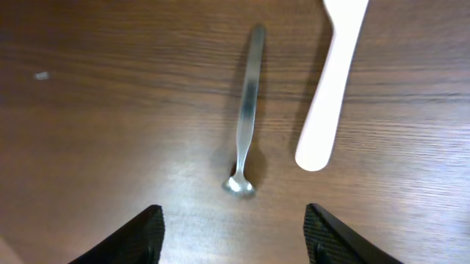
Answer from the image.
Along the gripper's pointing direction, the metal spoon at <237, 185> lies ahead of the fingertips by 9cm.
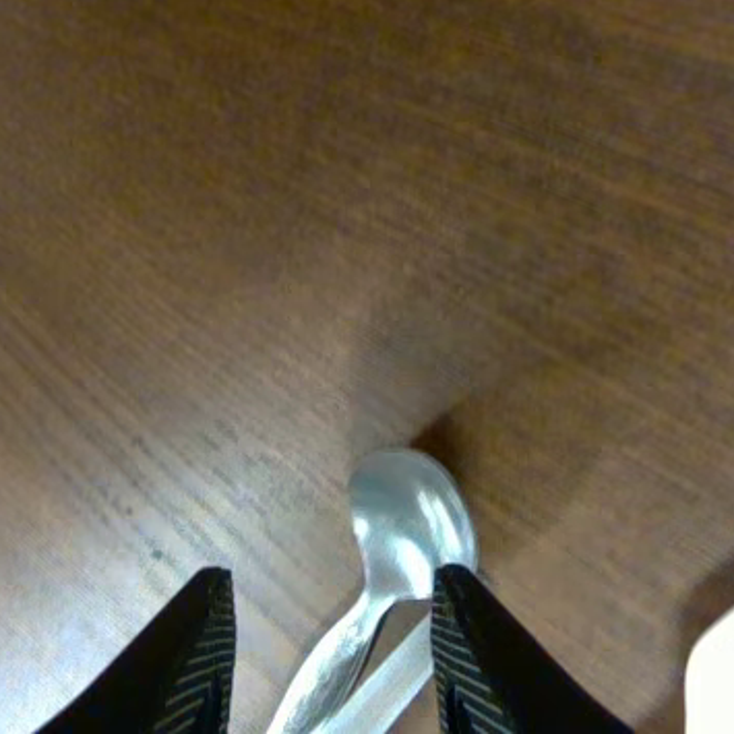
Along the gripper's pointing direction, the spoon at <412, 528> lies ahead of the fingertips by 3cm.
